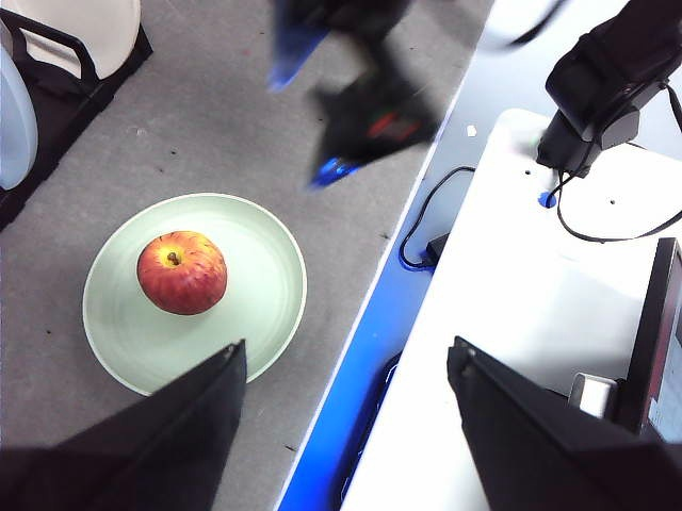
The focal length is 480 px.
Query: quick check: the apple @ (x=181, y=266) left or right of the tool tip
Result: Left
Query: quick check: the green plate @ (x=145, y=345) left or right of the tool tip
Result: Left
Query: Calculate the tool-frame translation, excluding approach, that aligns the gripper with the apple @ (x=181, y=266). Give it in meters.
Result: Left: 0.133 meters, down: 0.071 meters
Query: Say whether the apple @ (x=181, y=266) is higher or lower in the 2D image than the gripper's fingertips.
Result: Higher
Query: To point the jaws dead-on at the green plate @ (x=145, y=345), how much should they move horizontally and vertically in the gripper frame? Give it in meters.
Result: Left: 0.184 meters, down: 0.159 meters
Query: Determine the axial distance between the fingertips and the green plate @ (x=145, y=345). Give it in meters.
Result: 0.270 meters
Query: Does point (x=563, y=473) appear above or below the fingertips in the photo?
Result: Below
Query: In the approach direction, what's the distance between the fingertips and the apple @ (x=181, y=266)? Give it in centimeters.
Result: 24.3 centimeters
